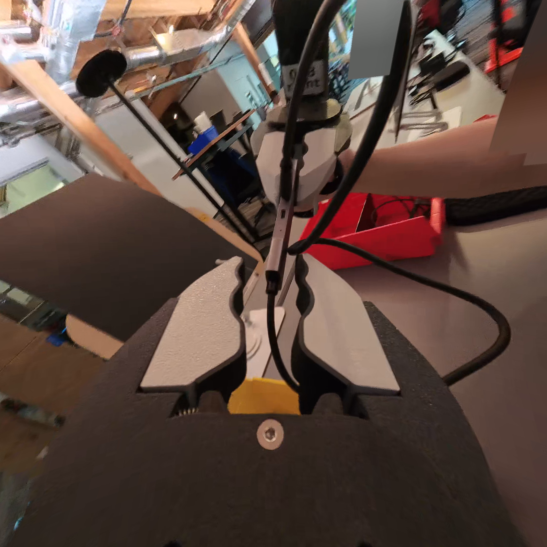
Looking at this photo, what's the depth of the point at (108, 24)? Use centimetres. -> around 305.9cm
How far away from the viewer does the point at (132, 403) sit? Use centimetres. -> around 5.8cm
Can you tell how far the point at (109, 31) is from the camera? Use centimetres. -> around 291.9cm
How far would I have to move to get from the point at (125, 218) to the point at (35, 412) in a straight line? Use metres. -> around 3.791m
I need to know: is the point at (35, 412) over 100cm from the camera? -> yep
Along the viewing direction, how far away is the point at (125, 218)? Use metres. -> around 0.461m
